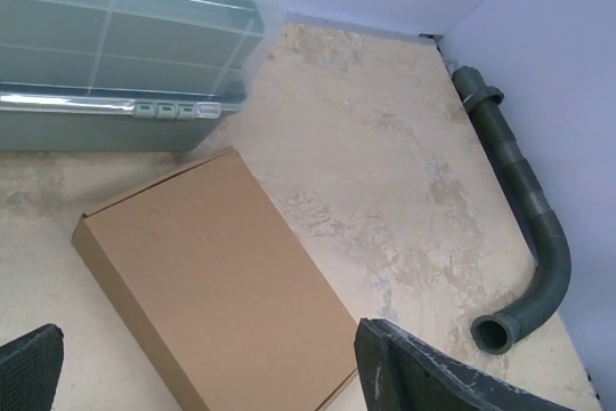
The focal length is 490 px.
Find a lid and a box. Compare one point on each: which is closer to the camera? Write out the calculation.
Lid: pixel (72, 31), depth ≈ 34.2 cm
Box: pixel (212, 282), depth ≈ 44.6 cm
Compare the depths: 34.2 < 44.6
Answer: lid
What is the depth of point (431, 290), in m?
0.661
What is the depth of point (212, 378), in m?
0.412
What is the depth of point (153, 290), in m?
0.418
